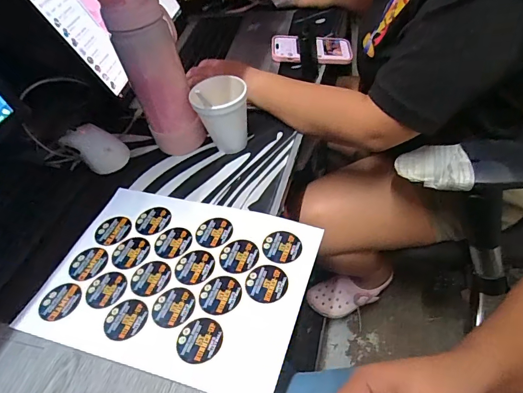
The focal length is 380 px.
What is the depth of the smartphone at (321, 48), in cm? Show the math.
Edge pixels: (271, 49), (352, 51)
Physical span across the line of sight ≈ 15.3 cm
Span in pixels = √((352 − 271)² + (51 − 49)²) = 81 px
Depth = focal length × physical span / span in pixels = 380 × 15.3 / 81 = 71.8 cm
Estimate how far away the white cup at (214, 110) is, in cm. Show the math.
Edge pixels: (223, 75), (223, 153)
Physical span across the line of sight ≈ 11.1 cm
Span in pixels = 153 − 75 = 78 px
Depth = focal length × physical span / span in pixels = 380 × 11.1 / 78 = 54.1 cm
